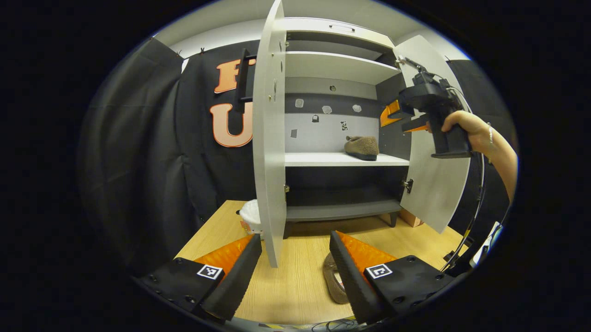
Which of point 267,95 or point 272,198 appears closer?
point 267,95

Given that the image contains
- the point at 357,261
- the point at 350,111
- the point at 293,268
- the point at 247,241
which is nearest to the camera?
the point at 357,261

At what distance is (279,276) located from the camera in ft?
1.090

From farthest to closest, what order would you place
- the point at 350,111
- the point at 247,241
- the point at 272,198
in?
the point at 350,111 → the point at 272,198 → the point at 247,241

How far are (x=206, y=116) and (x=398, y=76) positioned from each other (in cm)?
119.0

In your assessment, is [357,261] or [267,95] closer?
[357,261]

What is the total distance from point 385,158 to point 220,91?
110.4 centimetres

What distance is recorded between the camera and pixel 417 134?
402 mm

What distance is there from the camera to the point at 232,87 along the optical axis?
0.826m

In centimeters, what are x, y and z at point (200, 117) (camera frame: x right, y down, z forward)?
(-67.8, -40.6, 84.3)

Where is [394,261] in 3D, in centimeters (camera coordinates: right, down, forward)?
(7.0, 7.5, 6.6)

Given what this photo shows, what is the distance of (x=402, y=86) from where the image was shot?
43.1 centimetres

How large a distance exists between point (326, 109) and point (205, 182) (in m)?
0.956

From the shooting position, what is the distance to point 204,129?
862mm

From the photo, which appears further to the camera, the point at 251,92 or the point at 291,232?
the point at 251,92

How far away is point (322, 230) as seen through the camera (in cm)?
57.8

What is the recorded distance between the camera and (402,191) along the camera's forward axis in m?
0.499

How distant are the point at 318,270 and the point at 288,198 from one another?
0.366 metres

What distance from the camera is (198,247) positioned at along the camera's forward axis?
1.335 feet

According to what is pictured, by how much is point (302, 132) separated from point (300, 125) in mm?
42

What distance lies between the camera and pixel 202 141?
0.878 metres

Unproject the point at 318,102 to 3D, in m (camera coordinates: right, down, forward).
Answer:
(0.121, -0.383, 0.691)

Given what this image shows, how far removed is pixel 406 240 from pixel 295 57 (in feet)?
3.215
